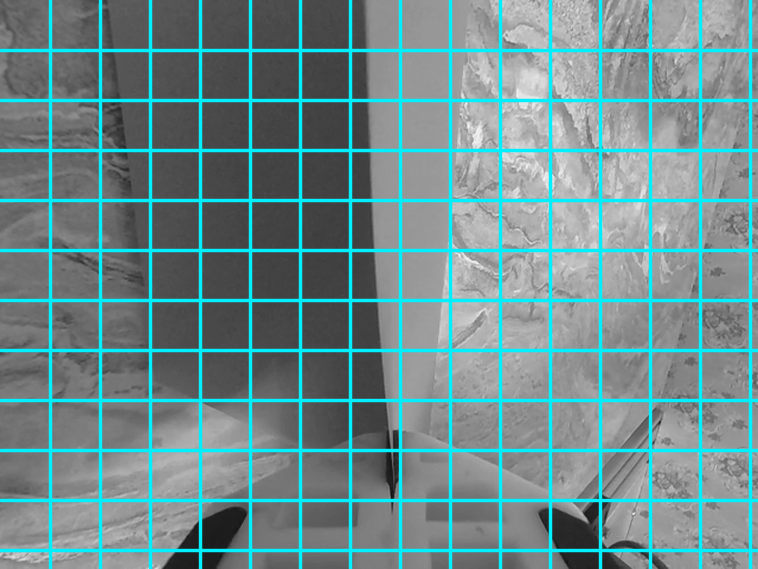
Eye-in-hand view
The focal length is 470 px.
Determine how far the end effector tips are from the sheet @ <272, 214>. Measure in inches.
approximately 2.1 inches

